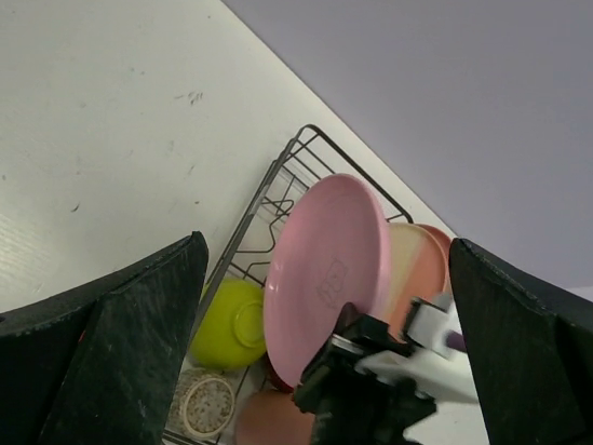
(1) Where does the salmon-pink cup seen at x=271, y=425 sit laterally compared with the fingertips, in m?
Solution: 0.075 m to the left.
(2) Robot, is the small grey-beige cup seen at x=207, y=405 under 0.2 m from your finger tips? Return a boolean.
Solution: False
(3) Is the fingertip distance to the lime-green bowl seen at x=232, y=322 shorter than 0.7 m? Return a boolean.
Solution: True
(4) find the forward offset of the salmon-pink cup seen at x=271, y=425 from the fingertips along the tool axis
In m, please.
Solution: 0.018 m.
